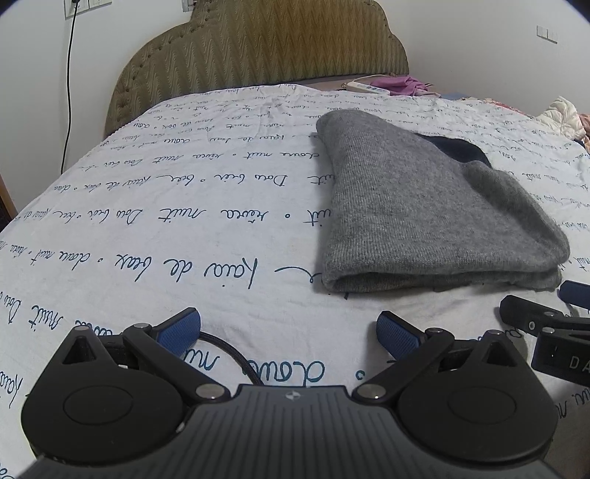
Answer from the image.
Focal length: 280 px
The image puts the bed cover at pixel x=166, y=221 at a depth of 23.0 cm.
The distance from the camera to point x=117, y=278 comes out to 17.7 cm.
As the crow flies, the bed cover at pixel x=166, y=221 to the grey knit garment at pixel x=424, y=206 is 21.8 cm.
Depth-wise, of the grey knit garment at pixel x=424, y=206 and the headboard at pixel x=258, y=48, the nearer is the grey knit garment.
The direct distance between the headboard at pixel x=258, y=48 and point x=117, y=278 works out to 114.9 cm.
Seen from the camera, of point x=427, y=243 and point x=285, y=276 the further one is point x=285, y=276.
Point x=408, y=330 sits 10.6 cm from the camera.
